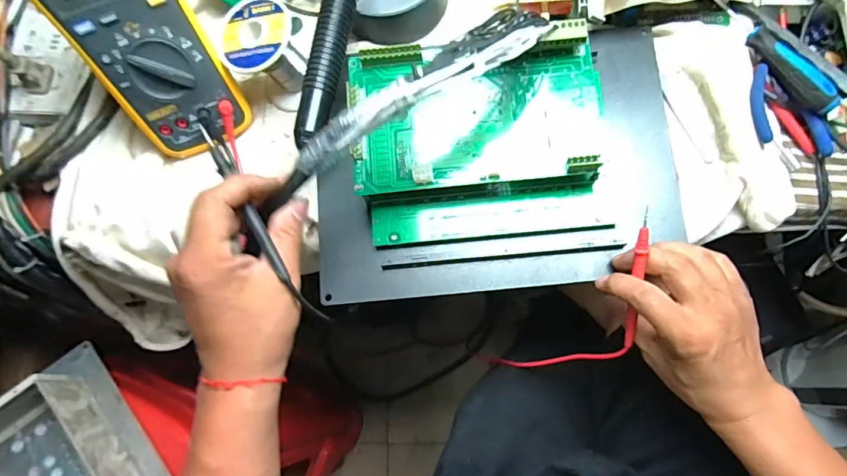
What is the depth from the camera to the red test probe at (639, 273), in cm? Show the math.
Edge pixels: (646, 222), (625, 350)
Actual size across the line of sight ~ 10.0 cm
Size in the image = sqrt((646 - 625)**2 + (350 - 222)**2) = 130 px
Focal length ~ 470 px
Depth = focal length * actual size / size in the image = 470 * 10.0 / 130 = 36.2 cm
